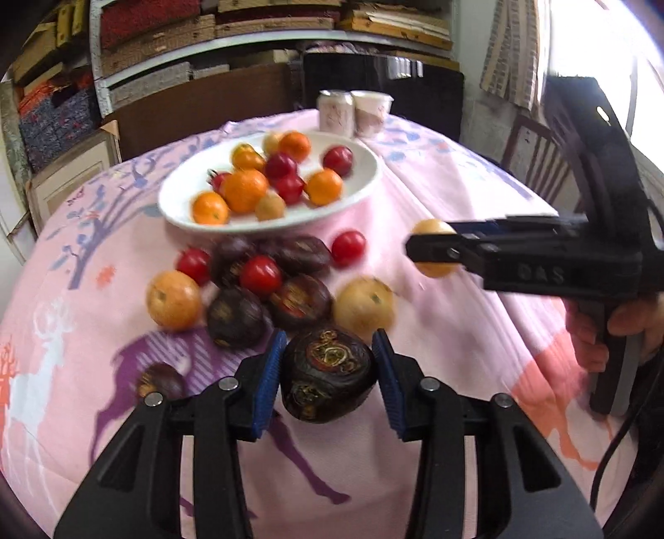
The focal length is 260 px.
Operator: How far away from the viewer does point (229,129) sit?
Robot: The depth is 47.3 centimeters.
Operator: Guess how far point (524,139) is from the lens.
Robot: Maybe 93.8 centimeters.
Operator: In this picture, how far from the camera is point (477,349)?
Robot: Somewhere near 14.9 centimeters.
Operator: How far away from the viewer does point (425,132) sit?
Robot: Looks like 44.0 centimeters.
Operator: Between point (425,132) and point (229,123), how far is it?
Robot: That's roughly 45.0 centimeters.
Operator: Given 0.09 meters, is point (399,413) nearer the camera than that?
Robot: Yes
